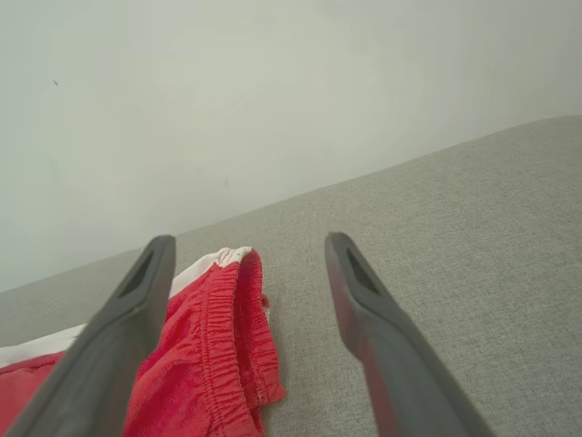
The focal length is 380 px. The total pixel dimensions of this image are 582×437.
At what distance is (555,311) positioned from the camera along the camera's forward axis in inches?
8.58

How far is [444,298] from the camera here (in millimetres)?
249

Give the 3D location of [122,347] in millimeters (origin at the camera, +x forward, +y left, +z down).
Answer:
(72, 34, 26)

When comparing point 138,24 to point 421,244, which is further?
point 138,24

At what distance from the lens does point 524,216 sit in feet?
0.979

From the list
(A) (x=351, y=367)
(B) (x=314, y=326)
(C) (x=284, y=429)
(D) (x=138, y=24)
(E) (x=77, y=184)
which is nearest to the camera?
(C) (x=284, y=429)

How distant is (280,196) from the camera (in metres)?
0.662

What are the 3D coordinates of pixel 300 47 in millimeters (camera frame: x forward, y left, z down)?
(567, -16, -254)

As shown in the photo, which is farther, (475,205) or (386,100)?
(386,100)

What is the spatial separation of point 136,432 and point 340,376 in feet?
0.387

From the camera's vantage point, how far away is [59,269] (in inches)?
28.26

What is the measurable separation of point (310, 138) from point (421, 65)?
7.63 inches

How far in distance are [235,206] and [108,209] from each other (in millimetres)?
237

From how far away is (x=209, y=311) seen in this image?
20.4 centimetres

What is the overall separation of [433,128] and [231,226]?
1.221 ft

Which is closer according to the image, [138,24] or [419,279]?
[419,279]

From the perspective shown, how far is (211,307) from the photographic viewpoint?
20.6 cm

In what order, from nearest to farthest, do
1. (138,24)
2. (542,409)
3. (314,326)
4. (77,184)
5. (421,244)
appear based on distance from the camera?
1. (542,409)
2. (314,326)
3. (421,244)
4. (138,24)
5. (77,184)

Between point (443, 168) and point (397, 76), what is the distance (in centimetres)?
23.1

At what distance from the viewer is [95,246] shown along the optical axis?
0.700m

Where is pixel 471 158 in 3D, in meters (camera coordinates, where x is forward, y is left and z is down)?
(0.425, -0.199, -0.066)

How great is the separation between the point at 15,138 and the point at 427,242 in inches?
26.76

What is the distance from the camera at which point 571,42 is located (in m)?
0.566
